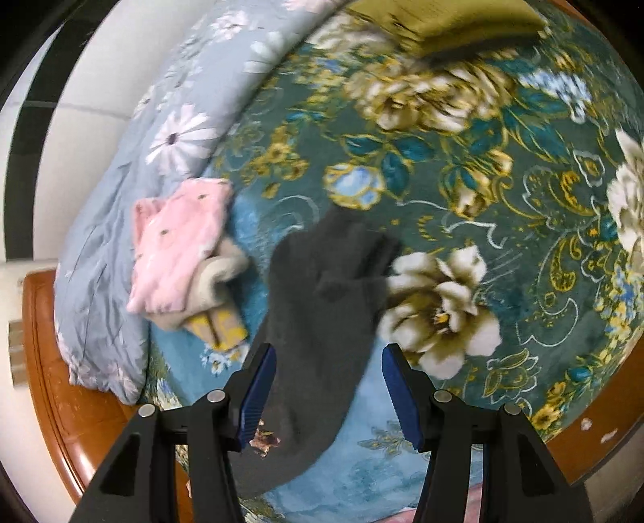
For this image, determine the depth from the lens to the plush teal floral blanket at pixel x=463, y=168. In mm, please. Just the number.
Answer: 238
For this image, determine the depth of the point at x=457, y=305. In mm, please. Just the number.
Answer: 255
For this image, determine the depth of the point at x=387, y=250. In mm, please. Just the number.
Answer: 292
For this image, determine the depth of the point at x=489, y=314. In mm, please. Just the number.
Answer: 236
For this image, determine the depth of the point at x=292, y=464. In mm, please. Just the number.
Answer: 388
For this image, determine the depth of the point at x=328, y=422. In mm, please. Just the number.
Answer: 345
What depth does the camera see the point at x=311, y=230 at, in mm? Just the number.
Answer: 325
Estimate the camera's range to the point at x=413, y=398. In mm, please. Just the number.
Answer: 76
